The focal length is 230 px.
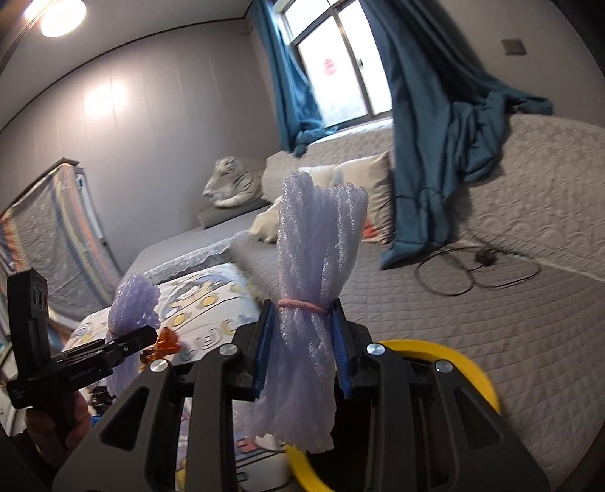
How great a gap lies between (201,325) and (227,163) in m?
1.934

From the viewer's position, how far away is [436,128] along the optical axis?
700mm

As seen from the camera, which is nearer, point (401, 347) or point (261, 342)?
point (261, 342)

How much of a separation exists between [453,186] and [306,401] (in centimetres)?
81.1

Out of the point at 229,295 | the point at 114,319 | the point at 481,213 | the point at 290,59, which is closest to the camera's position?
the point at 114,319

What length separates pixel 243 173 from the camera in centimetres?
223.7

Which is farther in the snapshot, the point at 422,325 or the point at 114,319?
the point at 422,325

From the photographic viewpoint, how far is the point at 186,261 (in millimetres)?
1420

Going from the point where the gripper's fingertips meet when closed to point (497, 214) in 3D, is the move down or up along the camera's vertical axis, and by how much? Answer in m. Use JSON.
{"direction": "up", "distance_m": 0.142}

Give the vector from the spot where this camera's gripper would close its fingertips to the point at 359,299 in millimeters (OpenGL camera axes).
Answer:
(153, -106, -470)

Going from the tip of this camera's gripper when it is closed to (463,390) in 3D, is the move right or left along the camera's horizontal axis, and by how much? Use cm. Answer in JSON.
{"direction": "right", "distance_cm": 5.0}

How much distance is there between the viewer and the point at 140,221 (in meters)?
2.013

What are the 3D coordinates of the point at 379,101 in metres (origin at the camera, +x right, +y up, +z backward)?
(0.558, 1.036, -1.373)

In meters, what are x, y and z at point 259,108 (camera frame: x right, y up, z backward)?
(-0.501, 1.604, -2.332)

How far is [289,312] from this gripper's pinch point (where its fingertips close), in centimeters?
2.4

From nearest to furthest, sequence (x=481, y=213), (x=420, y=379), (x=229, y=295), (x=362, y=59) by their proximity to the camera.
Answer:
(x=420, y=379)
(x=229, y=295)
(x=481, y=213)
(x=362, y=59)

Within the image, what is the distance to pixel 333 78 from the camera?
1590 millimetres

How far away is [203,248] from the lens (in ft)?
4.954

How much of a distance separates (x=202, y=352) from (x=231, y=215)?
1.939 m

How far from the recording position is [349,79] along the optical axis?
1462mm

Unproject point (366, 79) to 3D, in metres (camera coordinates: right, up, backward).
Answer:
(0.472, 1.229, -1.344)

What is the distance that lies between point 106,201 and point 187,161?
3.316 ft

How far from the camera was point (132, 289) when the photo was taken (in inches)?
6.43

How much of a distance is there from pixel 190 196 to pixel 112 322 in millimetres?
2387

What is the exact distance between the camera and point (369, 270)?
0.736 m

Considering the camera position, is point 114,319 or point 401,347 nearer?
point 114,319

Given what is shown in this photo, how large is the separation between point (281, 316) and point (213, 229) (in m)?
2.023
